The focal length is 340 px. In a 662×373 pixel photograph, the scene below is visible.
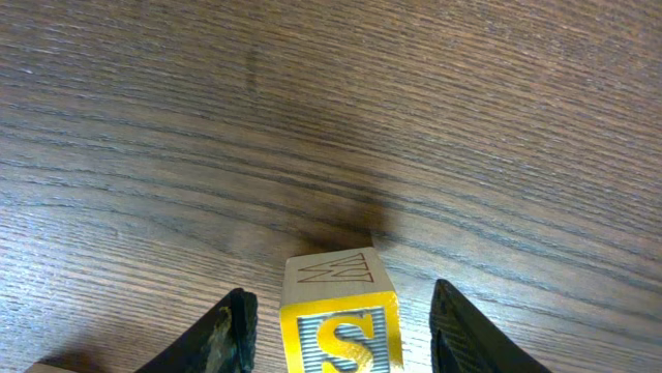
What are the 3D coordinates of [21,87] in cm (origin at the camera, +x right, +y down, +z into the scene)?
(-9.2, -3.0, 9.9)

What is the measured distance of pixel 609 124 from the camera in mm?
111

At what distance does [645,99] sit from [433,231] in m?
0.082

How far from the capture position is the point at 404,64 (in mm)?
104

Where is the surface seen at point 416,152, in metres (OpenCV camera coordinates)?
(0.028, -0.011, 0.109)

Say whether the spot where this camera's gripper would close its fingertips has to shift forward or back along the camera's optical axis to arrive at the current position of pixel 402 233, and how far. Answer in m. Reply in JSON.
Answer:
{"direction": "forward", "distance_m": 0.018}

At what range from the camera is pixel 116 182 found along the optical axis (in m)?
0.105

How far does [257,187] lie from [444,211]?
0.063m

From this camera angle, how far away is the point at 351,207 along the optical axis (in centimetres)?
11.1

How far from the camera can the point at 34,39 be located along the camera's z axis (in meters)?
0.097

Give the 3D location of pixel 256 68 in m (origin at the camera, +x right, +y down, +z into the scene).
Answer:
(-0.023, -0.036, 0.102)

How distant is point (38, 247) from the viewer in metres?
0.107

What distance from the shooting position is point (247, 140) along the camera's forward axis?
106mm

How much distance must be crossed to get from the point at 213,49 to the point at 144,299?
0.279 feet

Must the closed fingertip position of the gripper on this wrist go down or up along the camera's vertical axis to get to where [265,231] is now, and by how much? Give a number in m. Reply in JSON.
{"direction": "up", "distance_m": 0.019}

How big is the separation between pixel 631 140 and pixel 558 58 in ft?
0.128

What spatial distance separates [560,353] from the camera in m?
0.126

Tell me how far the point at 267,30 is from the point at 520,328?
0.443ft

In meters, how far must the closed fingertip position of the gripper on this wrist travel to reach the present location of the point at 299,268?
0.014

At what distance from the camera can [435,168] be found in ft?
0.362

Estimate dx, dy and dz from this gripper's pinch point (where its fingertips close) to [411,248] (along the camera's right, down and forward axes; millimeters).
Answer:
(28, -13, 19)

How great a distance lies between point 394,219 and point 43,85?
0.379ft
